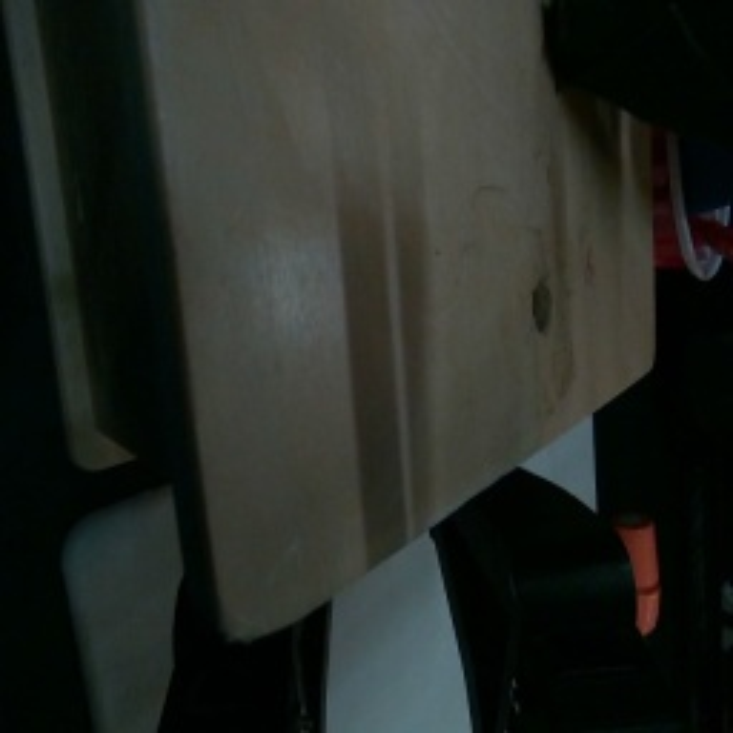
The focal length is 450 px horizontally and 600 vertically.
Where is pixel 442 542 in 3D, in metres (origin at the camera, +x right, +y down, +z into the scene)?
(0.020, 0.034, 0.120)

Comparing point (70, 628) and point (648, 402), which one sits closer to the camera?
point (70, 628)

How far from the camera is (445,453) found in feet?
0.27

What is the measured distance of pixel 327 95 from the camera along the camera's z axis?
61 millimetres

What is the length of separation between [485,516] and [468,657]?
34 mm

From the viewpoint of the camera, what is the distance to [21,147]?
0.324 ft

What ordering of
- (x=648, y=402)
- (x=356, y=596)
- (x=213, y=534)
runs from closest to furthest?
(x=213, y=534) < (x=356, y=596) < (x=648, y=402)

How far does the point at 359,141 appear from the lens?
65 millimetres

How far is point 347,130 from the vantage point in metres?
0.06

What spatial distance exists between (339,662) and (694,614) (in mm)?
481

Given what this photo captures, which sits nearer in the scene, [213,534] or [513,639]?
[213,534]

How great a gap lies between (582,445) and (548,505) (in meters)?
0.25

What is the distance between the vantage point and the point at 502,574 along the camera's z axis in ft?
0.25

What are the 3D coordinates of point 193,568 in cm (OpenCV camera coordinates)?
(-2.2, 1.8, 5.5)

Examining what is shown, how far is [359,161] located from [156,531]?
0.329 ft

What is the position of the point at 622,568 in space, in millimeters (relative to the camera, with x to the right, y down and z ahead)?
(42, 24, 73)

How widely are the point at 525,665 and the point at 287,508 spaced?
1.70 inches

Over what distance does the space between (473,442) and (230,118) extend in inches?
2.35

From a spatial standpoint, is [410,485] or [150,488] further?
[150,488]

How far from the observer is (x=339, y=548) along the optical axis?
0.220 feet

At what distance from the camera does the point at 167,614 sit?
127 millimetres

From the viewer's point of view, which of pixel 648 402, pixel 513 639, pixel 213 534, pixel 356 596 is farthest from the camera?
pixel 648 402

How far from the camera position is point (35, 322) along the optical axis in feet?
0.35
